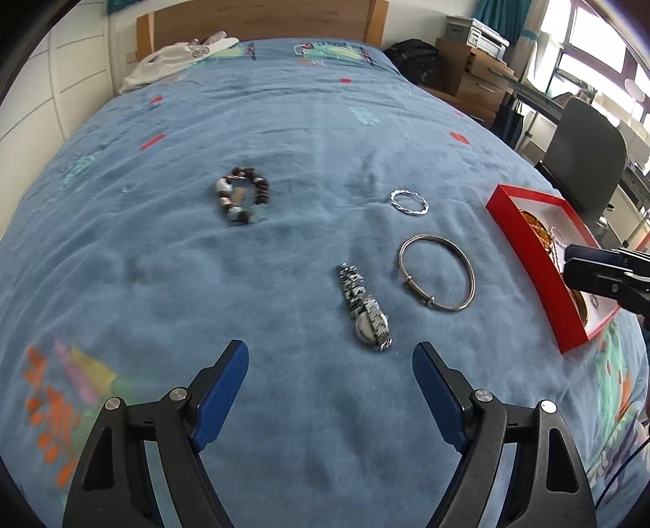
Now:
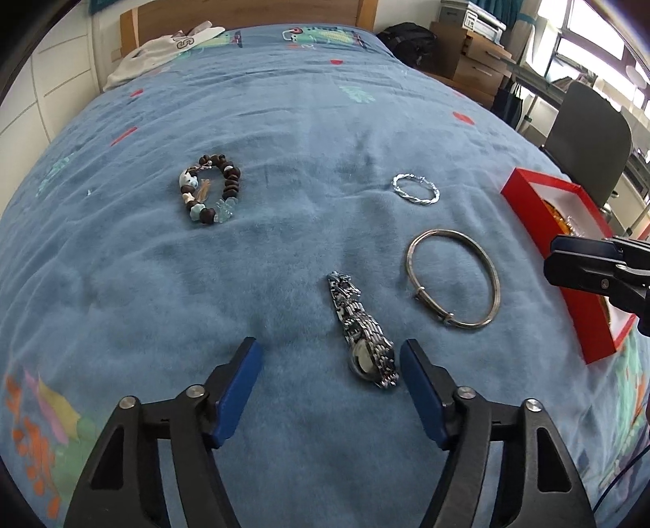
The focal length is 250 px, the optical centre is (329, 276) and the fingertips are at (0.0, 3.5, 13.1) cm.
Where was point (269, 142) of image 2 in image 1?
[290, 159]
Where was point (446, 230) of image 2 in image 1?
[432, 236]
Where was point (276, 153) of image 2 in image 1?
[296, 169]
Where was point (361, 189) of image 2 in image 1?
[365, 201]
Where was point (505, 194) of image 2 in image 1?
[488, 207]
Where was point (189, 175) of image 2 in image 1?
[224, 182]
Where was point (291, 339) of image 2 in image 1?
[310, 309]
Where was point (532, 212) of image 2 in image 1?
[512, 222]
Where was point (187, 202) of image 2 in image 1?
[225, 205]
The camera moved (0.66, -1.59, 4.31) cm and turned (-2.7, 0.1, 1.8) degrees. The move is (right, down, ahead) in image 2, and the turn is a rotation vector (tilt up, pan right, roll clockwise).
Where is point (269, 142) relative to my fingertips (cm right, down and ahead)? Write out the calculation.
Same point in image 1: (290, 159)
Lens distortion: too large to triangulate
Depth by eye ≈ 19.4 cm
Right of the camera ≈ -5.3 cm
Down from the camera ≈ -11.8 cm
From the fingertips = (right, down, depth) - fingertips = (-5.3, -11.8, 19.4) - (0.0, 3.5, 13.1) = (-5.3, -15.3, 6.3) cm
Between the fingers? no
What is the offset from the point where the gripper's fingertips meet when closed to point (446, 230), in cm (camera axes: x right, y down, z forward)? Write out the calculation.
Same point in image 1: (432, 236)
Lens distortion: too large to triangulate
Depth by eye ≈ 15.9 cm
Right of the camera ≈ 8.1 cm
Down from the camera ≈ -3.2 cm
From the fingertips = (right, down, depth) - fingertips = (8.1, -3.2, 15.9) - (0.0, 3.5, 13.1) = (8.1, -6.7, 2.8) cm
Between the fingers? no
